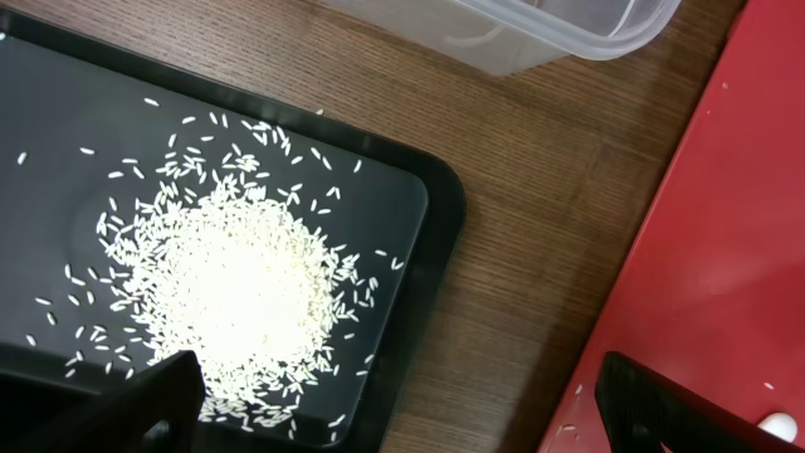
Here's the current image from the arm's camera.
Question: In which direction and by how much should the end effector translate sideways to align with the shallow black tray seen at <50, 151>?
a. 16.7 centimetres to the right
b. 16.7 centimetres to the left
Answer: b.

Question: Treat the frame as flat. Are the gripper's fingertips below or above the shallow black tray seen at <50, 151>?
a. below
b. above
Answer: a.

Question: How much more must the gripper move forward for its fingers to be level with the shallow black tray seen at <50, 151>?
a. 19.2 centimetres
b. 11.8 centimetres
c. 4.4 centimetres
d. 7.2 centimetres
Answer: b.

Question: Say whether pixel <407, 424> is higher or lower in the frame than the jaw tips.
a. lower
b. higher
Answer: a.

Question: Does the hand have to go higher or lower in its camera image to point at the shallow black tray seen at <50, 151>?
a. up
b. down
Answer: a.

